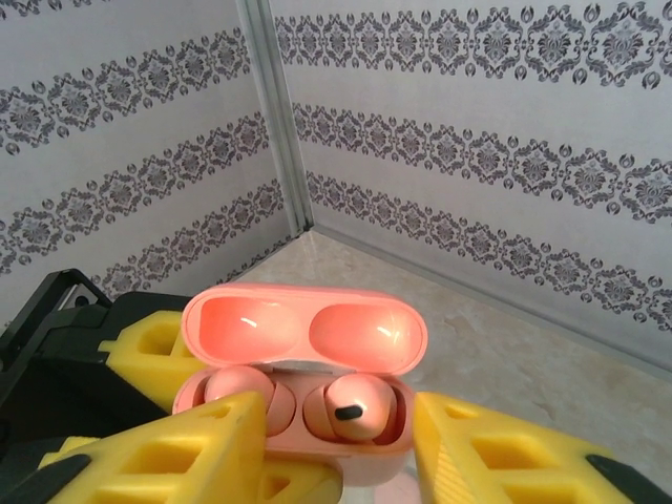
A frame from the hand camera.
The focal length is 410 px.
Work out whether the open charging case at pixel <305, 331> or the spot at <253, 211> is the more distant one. the spot at <253, 211>
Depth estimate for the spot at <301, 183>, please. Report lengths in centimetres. 83.2 cm
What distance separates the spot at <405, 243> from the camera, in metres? 0.715 m
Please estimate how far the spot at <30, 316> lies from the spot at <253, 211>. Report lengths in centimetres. 68.9 cm
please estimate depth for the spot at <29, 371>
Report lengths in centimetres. 10.7 cm
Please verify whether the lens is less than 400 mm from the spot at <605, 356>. no
